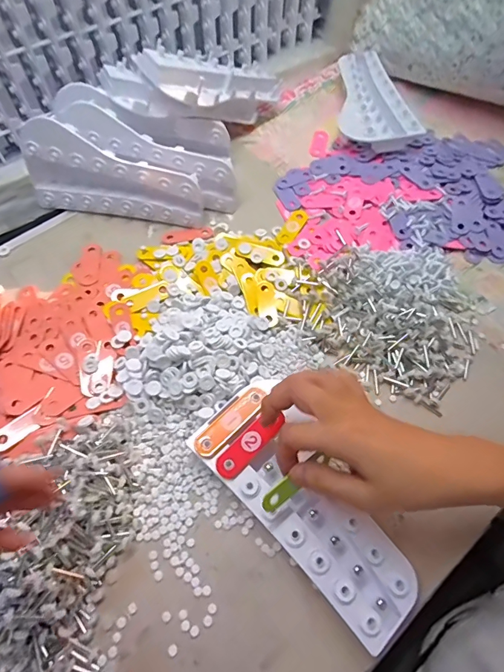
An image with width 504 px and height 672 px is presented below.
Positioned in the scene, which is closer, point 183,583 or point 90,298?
point 183,583

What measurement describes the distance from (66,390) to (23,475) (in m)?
0.202

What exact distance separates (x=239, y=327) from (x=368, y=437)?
0.662 feet

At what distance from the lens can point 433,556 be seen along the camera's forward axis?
358 millimetres

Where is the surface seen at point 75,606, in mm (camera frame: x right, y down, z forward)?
(-152, 234, 342)

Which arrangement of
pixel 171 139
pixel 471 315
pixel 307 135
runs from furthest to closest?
pixel 307 135 → pixel 171 139 → pixel 471 315

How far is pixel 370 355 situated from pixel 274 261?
169mm

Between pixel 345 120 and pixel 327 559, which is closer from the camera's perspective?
pixel 327 559

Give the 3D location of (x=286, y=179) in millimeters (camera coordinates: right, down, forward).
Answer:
(50, -231, 584)

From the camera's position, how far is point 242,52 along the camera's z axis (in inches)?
25.45

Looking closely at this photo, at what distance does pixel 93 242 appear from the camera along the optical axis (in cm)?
53.2

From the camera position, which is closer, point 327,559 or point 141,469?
point 327,559

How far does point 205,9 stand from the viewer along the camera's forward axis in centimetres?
57.4

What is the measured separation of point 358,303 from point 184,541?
1.055 feet

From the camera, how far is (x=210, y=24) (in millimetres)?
593

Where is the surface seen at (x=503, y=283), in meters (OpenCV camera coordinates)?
(0.323, -0.068, 0.508)

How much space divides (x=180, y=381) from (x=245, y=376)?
0.069 meters

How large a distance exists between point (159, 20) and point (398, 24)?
0.376 m

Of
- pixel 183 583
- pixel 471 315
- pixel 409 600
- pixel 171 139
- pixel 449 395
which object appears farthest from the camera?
pixel 171 139

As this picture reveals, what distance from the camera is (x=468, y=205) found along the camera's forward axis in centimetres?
54.3

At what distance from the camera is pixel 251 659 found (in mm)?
333

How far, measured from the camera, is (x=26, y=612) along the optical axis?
324 mm

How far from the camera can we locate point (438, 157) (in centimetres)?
58.9
